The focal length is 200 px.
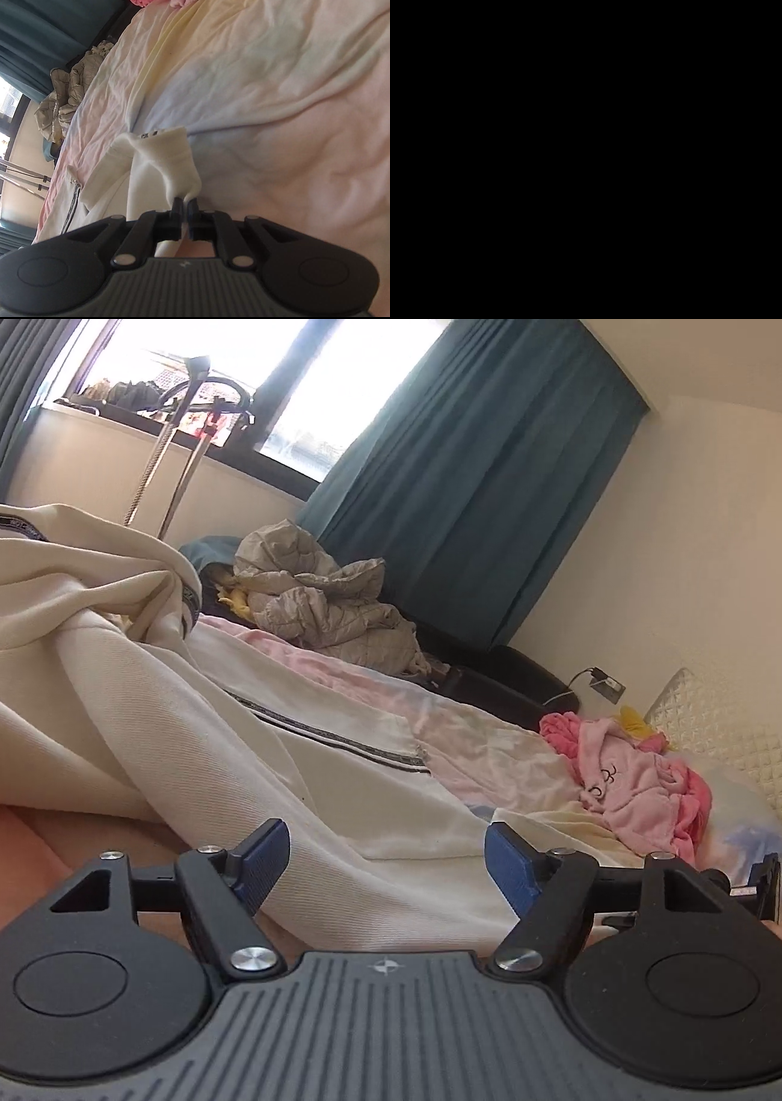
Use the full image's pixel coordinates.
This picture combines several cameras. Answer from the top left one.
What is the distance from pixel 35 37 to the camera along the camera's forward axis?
3.121 ft

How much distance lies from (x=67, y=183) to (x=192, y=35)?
0.425 m

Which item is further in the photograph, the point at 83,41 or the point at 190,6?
the point at 83,41

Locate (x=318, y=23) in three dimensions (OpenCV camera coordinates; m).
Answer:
(0.135, -0.143, 0.147)

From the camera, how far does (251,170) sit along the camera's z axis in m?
0.168

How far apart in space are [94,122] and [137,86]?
0.650 ft

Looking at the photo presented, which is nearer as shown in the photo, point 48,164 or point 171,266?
point 171,266

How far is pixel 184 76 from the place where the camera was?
273 mm

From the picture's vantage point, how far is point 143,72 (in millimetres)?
327

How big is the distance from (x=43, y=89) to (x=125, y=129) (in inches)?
53.66

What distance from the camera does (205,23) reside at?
28.9 cm

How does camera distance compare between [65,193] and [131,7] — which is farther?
[131,7]

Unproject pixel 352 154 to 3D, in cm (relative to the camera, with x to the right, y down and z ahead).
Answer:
(11.0, -0.2, 10.8)

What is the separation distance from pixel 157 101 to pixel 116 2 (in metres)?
1.768

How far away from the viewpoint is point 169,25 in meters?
0.344

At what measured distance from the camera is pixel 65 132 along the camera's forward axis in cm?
99.6

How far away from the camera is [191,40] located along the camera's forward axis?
0.985ft
